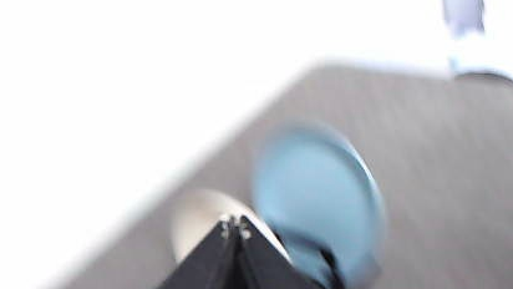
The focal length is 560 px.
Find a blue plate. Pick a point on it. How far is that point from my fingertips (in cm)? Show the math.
Where the fingertips would meet: pixel (234, 234), depth ≈ 13.3 cm
Blue plate: pixel (315, 188), depth ≈ 75.4 cm
Ahead = object depth - fingertip depth = 75.4 - 13.3 = 62.1 cm
Right of the fingertips ≈ 10.8 cm
Down from the fingertips ≈ 6.4 cm
Distance = √(ahead² + right² + down²) = √(62.1² + 10.8² + 6.4²) = 63.4 cm
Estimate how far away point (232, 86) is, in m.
1.110
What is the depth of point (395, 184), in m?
0.871
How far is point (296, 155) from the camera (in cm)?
76.9
